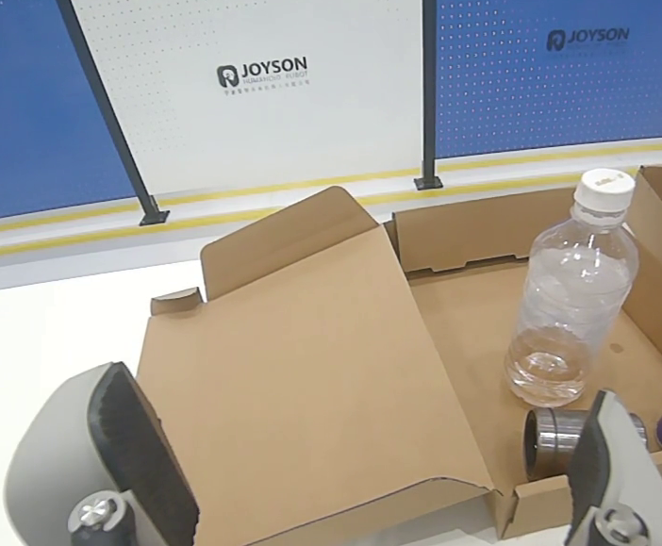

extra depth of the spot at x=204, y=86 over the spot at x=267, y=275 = 1.71 m.
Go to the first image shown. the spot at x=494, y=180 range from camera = 2.34 m.
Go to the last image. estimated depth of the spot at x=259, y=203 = 2.42 m.
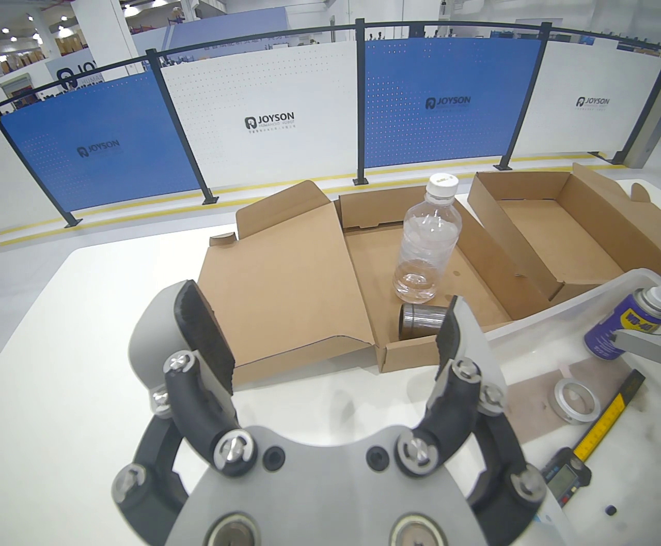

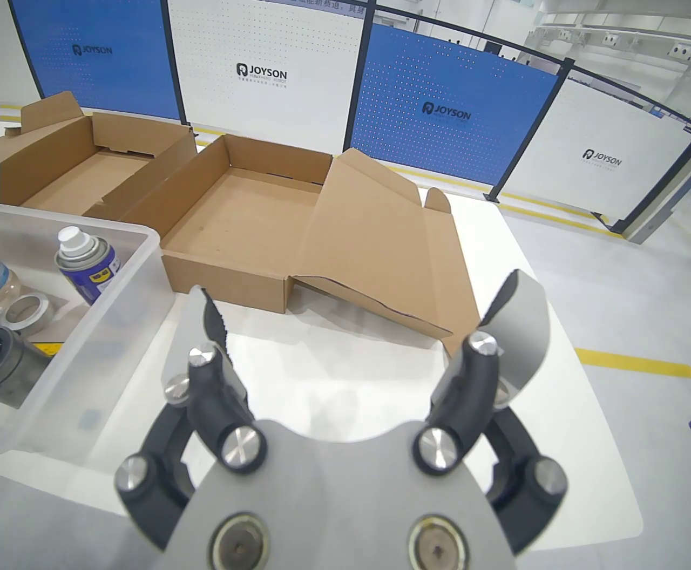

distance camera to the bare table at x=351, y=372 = 0.28 m.
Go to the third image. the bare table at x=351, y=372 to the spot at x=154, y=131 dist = 0.55 m.
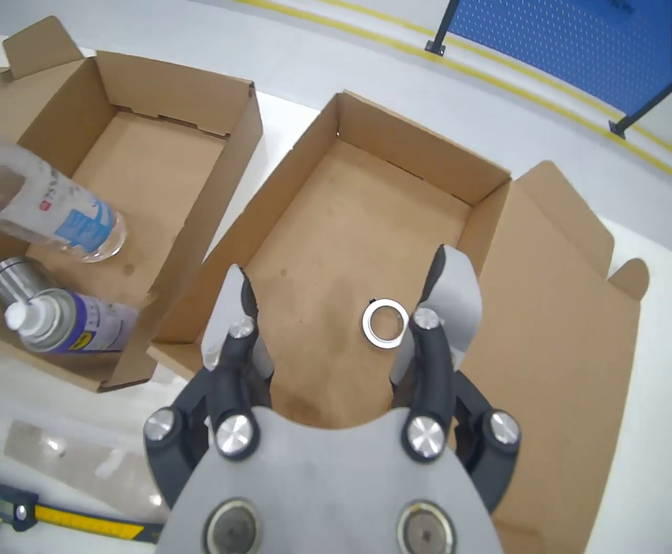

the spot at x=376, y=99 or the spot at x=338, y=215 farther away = The spot at x=376, y=99.
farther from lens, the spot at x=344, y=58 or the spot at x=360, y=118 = The spot at x=344, y=58.
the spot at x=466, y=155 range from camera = 0.26 m.
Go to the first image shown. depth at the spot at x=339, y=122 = 2.30 m.
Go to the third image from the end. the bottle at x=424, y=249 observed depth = 0.30 m.
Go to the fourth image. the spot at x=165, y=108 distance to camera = 0.30 m.
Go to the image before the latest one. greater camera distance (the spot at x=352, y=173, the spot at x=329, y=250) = The spot at x=352, y=173.
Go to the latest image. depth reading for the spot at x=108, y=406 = 0.22 m.
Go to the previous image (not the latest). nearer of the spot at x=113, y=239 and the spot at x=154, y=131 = The spot at x=113, y=239.
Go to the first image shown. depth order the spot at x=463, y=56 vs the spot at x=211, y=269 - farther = The spot at x=463, y=56.
